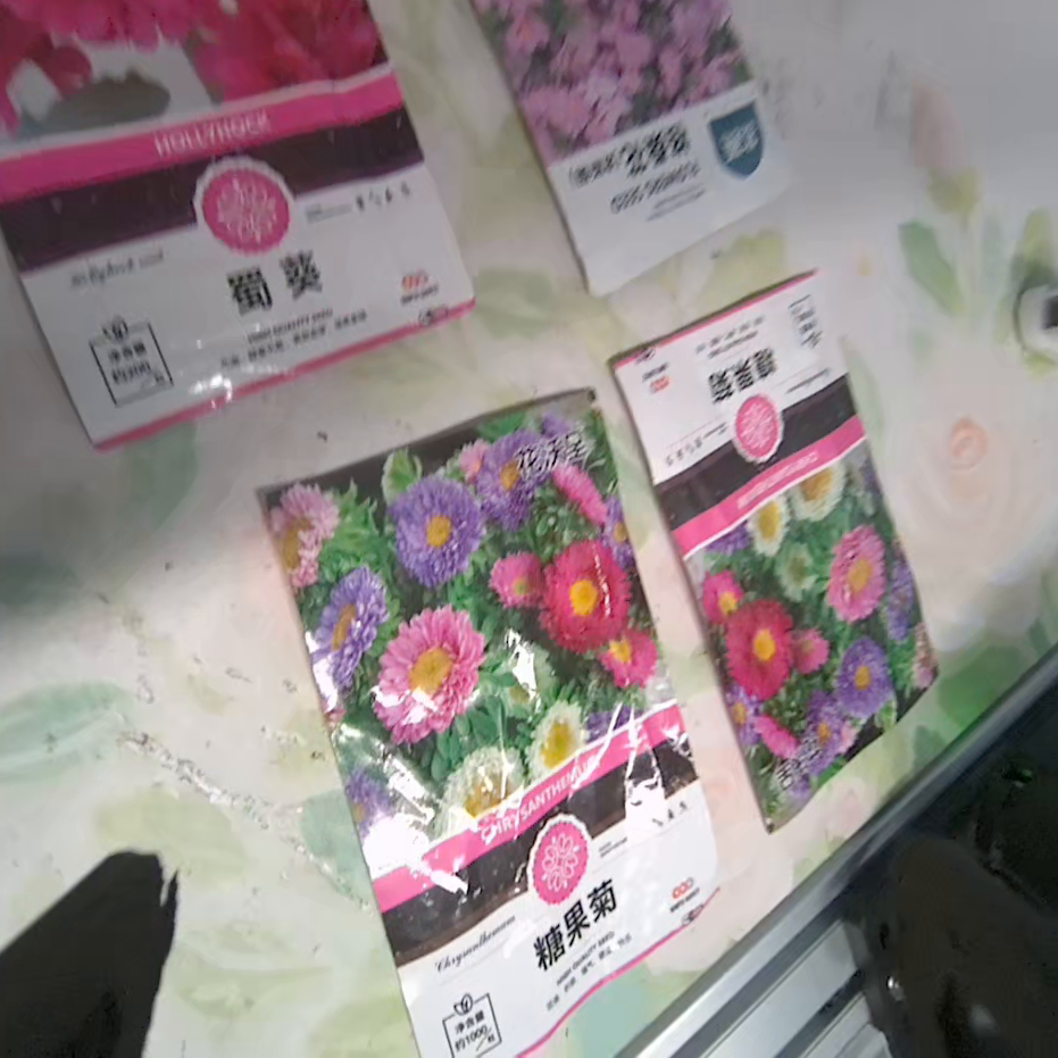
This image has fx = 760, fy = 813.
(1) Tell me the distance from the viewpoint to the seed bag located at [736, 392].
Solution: 286 millimeters
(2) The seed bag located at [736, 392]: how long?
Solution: 172 millimeters
